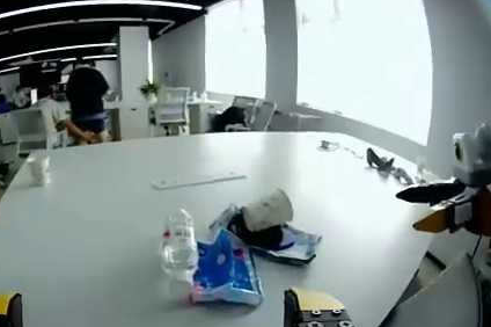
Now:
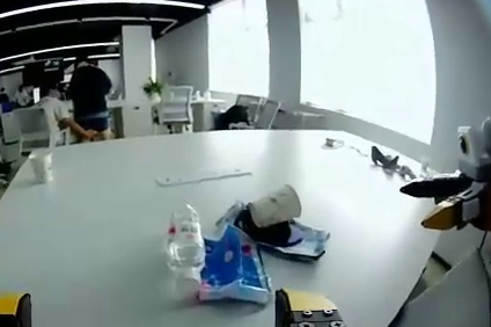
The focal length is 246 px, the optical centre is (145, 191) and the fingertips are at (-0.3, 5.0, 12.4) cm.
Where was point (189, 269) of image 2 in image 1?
[182, 271]
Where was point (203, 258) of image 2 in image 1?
[196, 261]
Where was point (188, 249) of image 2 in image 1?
[182, 253]
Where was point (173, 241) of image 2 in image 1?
[167, 244]
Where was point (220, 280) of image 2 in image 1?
[212, 282]
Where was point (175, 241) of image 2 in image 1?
[169, 245]
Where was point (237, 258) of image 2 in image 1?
[230, 261]
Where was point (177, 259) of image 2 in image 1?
[171, 261]
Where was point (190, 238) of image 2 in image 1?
[184, 242]
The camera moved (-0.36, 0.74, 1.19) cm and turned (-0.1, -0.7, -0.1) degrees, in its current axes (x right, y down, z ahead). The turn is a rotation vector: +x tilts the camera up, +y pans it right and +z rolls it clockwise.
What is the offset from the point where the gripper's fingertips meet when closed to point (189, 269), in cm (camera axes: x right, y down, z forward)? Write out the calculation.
Match in image 1: (182, 271)
Lens distortion: small
Without the rotation = (182, 271) rotated by (0.1, 0.7, 0.1) degrees = (185, 271)
Disparity in x = 185 − 189 = -4 px, too small to triangulate
Depth ≈ 33.5 cm
Right of the camera ≈ 6.2 cm
Down from the camera ≈ 11.1 cm
From the fingertips = (right, down, depth) − fingertips = (6.2, 11.1, 33.5) − (-0.3, 5.0, 12.4) = (6.5, 6.1, 21.1) cm
Is that point where the fingertips would close? no
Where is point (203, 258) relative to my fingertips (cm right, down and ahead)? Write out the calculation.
Match in image 1: (196, 261)
Lens distortion: small
Without the rotation = (196, 261) rotated by (0.1, 0.7, 0.1) degrees = (199, 261)
Disparity in x = 199 − 203 = -4 px, too small to triangulate
Depth ≈ 33.7 cm
Right of the camera ≈ 8.3 cm
Down from the camera ≈ 9.6 cm
From the fingertips = (right, down, depth) − fingertips = (8.3, 9.6, 33.7) − (-0.3, 5.0, 12.4) = (8.6, 4.6, 21.3) cm
Is that point where the fingertips would close? no
